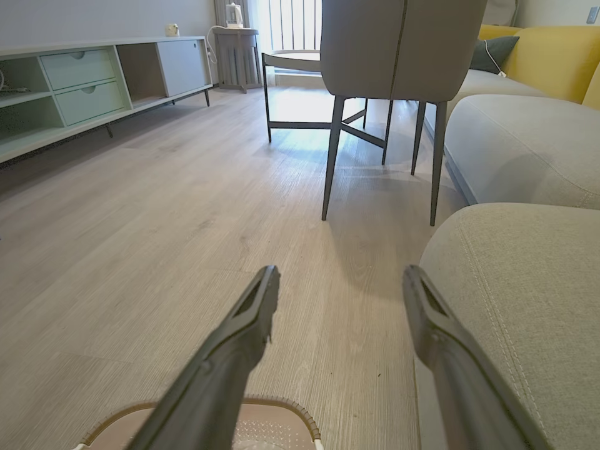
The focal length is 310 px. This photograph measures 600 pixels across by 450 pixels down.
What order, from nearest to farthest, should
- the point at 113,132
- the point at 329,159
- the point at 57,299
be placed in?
the point at 57,299 < the point at 329,159 < the point at 113,132

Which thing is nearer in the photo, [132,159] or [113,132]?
[132,159]

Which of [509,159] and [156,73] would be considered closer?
[509,159]

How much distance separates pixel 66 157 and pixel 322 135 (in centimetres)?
144.4

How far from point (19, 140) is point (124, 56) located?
3.501ft

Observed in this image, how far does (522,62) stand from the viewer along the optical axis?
1.87 m

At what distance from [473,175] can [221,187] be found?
1012 millimetres

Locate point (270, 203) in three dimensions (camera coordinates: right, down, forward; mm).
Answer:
(-111, -84, 1253)

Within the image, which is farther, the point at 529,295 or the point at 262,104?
the point at 262,104

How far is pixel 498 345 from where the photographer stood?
268 mm

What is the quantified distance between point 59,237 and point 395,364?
1.14m

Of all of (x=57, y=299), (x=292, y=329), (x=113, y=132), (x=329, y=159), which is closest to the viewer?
(x=292, y=329)

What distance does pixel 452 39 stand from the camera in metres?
0.76

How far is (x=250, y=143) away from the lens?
6.338 ft

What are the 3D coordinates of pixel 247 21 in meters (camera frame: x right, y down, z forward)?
(-0.607, -2.400, 3.729)

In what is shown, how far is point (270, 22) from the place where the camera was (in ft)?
12.15

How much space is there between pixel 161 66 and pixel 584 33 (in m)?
2.51

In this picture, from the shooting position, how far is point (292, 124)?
181.3 centimetres

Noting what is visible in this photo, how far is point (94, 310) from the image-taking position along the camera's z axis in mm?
813

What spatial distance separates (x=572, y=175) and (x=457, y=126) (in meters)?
0.83

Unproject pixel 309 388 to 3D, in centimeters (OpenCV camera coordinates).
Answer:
(1.8, 30.8, 58.7)

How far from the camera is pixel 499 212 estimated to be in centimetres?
43.7

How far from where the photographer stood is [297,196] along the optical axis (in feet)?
4.24
